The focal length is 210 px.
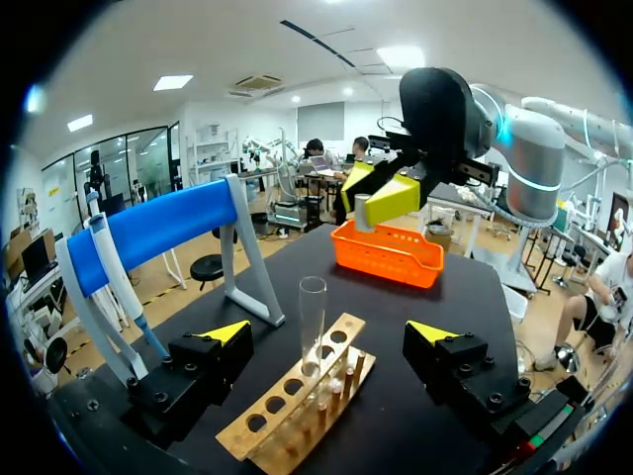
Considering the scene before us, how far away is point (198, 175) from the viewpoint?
355.6 cm

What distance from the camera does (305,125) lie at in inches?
219.05

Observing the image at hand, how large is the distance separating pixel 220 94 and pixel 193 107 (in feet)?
2.150

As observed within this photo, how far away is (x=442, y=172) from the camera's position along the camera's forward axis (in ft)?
0.502

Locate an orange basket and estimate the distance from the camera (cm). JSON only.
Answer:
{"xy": [389, 254], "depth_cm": 47.7}

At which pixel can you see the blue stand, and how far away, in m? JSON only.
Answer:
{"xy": [157, 232], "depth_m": 0.199}

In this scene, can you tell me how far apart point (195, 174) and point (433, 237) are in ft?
14.576

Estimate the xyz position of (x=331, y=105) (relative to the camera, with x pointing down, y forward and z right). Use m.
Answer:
(-3.994, 4.950, 0.163)

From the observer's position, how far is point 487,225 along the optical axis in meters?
3.338

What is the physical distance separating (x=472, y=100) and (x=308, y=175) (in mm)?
2466

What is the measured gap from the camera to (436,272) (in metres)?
0.439

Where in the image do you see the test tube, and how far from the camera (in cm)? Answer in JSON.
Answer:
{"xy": [312, 313], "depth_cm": 16.1}

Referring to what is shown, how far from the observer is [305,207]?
2722 mm

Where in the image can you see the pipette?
[113, 276]

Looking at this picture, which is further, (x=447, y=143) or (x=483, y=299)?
(x=483, y=299)

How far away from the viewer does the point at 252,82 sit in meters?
2.906

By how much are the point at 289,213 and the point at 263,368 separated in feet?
8.395

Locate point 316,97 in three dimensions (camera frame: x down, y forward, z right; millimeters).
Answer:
(-3763, 4308, -227)

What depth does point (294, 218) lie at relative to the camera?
2.720m

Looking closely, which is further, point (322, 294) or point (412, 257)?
point (412, 257)
